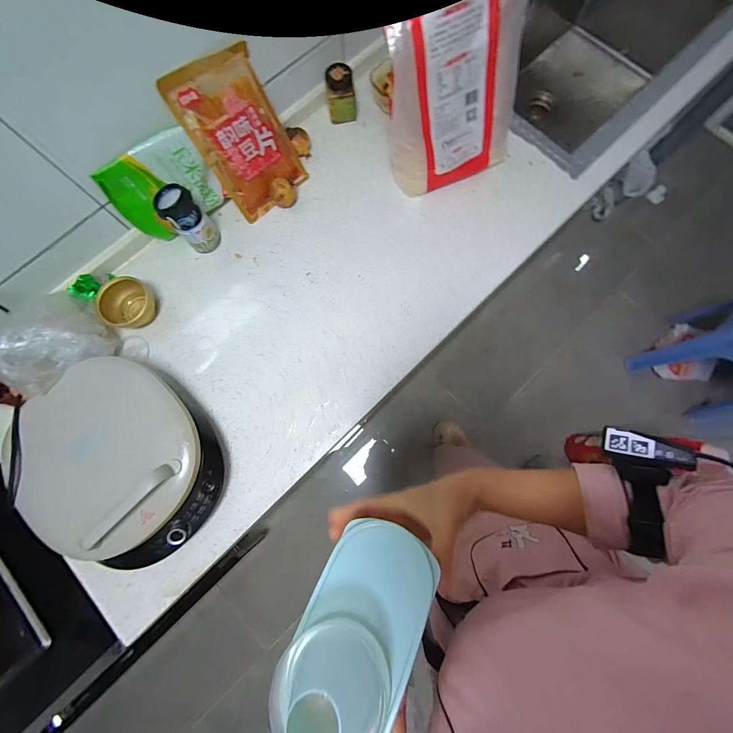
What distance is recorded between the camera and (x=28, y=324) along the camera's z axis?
0.516m

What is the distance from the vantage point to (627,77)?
3.349 feet

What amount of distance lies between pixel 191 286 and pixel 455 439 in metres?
1.044

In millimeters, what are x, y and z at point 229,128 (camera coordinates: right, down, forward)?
(-256, -446, 618)

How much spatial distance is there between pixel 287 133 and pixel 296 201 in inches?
5.15

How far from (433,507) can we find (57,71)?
0.829 metres

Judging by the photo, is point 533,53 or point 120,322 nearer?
point 120,322

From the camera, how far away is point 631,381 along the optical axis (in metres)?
1.472

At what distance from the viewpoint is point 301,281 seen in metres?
0.693

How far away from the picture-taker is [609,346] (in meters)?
1.479

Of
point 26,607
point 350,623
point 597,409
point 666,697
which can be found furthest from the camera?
point 597,409

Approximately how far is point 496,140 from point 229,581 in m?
1.669

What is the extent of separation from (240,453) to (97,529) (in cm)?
22.0

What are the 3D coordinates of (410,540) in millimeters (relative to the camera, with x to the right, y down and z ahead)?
(41, 160, 304)

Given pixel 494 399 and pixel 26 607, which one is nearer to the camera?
pixel 26 607

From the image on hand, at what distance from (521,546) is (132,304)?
0.818 m

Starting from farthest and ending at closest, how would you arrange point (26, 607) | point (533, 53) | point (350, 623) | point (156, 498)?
1. point (533, 53)
2. point (26, 607)
3. point (156, 498)
4. point (350, 623)

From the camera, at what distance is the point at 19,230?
0.553 meters

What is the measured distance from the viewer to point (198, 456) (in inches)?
21.88

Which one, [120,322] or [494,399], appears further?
[494,399]

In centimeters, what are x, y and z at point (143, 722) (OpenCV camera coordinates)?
(-95.3, 151.8, 141.0)

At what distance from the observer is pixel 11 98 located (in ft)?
1.507

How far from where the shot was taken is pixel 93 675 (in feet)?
1.923
